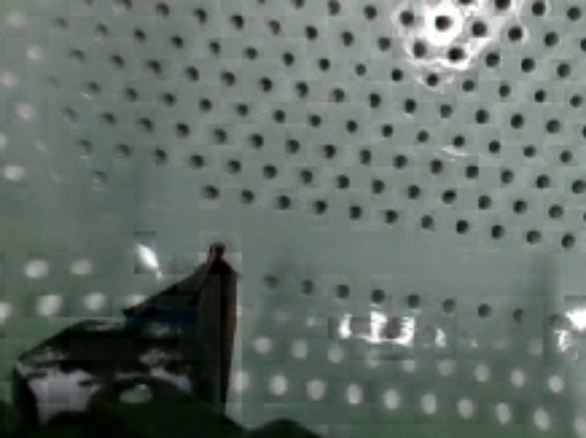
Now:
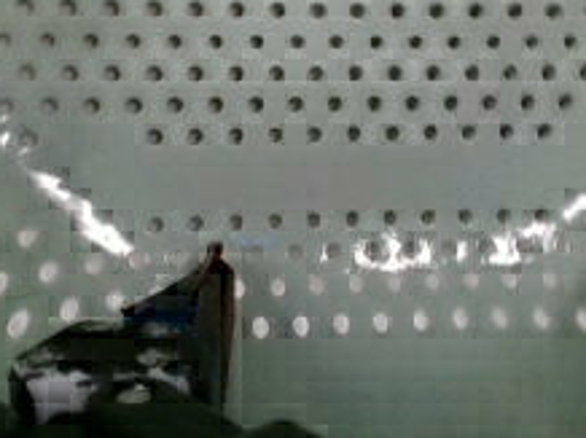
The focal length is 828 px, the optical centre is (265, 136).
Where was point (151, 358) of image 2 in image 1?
on the gripper
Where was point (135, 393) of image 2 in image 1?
on the gripper
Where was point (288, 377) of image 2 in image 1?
out of view
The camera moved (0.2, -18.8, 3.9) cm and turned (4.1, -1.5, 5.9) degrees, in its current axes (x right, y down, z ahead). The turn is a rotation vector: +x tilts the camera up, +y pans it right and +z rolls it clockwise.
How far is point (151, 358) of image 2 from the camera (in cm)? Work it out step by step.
In image 1: it moves with the camera, so can't triangulate
Depth ≈ 11.3 cm
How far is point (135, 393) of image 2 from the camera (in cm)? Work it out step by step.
In image 1: it moves with the camera, so can't triangulate
Depth ≈ 10.3 cm
